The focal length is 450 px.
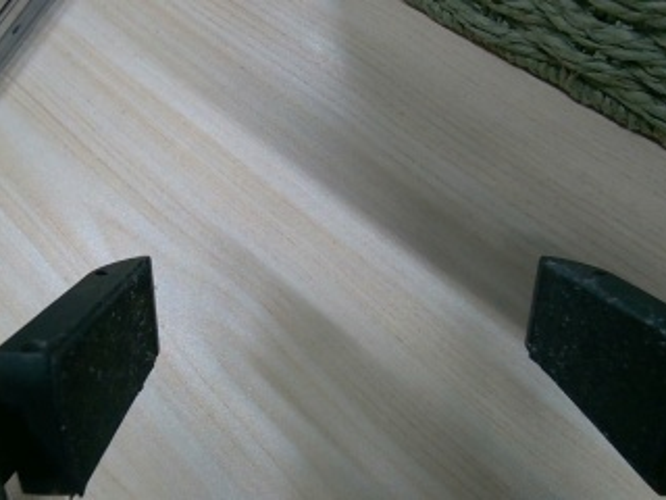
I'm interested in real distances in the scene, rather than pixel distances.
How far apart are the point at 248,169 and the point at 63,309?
79 mm

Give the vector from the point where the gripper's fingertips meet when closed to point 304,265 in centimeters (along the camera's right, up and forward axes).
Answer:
(-0.9, 0.2, 1.6)

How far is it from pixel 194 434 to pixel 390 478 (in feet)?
0.177

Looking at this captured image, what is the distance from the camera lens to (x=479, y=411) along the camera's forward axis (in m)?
0.116

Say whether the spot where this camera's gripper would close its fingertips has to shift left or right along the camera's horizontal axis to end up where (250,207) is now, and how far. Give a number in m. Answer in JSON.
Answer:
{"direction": "left", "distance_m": 0.026}

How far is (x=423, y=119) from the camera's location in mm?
133

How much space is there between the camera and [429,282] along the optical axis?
12.4 cm

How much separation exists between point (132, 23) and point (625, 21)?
14.7 cm

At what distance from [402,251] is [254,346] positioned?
0.161ft

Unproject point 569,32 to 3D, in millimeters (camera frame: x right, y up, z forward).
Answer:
(54, 50, 107)

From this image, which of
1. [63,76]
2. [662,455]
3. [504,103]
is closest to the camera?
[662,455]

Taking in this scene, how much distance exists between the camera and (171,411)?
12.6 cm

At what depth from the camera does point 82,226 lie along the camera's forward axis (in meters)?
0.141

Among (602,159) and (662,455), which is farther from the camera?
(602,159)

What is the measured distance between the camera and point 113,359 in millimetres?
73

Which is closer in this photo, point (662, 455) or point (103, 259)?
point (662, 455)

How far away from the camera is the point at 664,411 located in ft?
0.218

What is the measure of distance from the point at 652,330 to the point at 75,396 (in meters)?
0.083

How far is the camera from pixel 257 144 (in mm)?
139

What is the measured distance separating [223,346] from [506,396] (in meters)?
0.076

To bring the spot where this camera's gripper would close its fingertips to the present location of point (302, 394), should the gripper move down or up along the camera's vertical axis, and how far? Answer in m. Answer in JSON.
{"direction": "down", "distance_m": 0.033}

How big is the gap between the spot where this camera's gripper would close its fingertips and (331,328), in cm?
1.9

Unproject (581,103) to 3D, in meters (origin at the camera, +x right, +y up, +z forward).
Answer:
(0.067, 0.040, 0.126)

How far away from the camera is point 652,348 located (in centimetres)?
6.8

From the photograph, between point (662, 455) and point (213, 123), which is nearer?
point (662, 455)

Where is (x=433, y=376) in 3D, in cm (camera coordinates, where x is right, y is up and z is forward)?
(2.6, -3.3, 11.9)

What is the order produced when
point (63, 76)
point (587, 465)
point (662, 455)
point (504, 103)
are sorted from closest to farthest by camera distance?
point (662, 455)
point (587, 465)
point (504, 103)
point (63, 76)
